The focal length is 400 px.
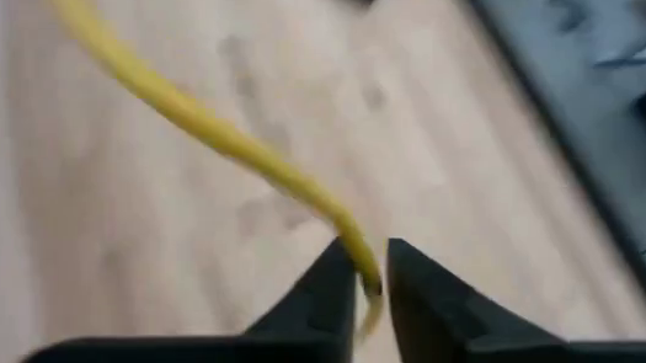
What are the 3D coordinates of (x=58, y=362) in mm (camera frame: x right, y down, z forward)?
(-23, 16, 35)

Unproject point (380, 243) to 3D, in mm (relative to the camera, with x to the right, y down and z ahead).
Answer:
(50, 53, 343)

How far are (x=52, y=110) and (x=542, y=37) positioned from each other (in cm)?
235.9

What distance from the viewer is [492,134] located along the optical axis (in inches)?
17.86

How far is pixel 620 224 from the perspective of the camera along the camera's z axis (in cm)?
44.1

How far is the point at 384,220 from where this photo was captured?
0.353 meters

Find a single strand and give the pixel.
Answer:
[358,256]

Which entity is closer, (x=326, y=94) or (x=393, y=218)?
(x=393, y=218)

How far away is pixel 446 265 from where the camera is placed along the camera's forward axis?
35.6 cm

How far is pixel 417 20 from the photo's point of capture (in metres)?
0.497

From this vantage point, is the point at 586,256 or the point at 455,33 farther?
the point at 455,33

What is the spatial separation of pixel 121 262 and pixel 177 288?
4.1cm

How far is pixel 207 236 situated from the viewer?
295mm

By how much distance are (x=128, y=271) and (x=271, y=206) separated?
0.364ft

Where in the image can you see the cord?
[206,121]

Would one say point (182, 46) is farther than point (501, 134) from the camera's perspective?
No

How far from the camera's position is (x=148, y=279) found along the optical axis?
0.885ft

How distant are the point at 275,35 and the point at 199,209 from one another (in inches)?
7.95

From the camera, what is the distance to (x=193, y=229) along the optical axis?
294mm
